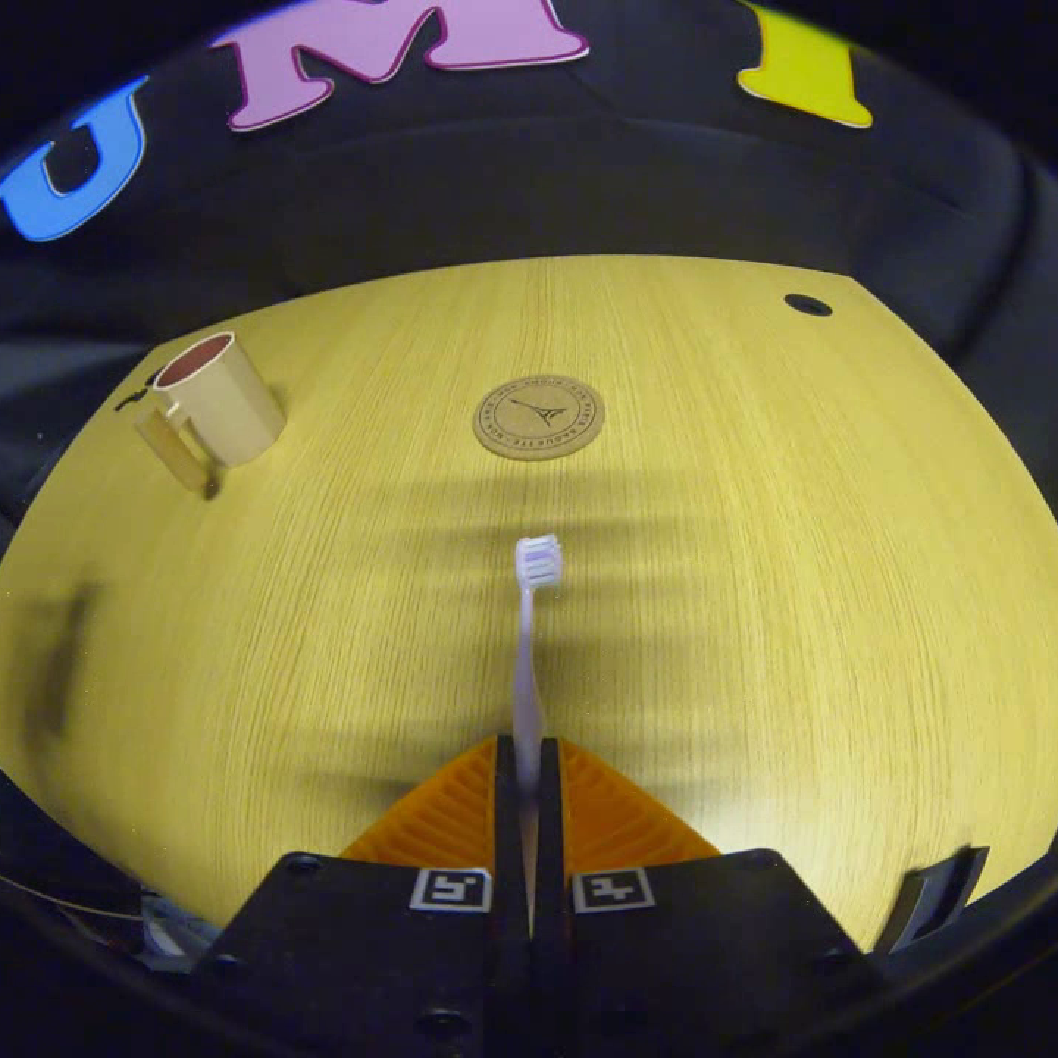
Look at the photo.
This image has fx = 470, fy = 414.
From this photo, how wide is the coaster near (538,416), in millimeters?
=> 88 millimeters
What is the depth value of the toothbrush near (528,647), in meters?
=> 0.162 meters
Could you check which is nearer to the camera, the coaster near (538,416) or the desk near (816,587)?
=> the desk
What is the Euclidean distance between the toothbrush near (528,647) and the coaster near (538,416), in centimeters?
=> 20.3 centimeters
